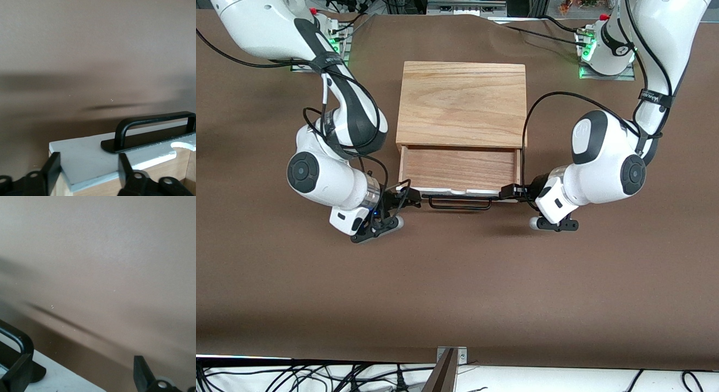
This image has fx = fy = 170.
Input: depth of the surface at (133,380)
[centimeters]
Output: 28.2 cm
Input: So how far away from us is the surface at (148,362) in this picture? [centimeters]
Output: 27.1 cm
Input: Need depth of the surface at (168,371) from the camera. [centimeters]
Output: 26.1 cm
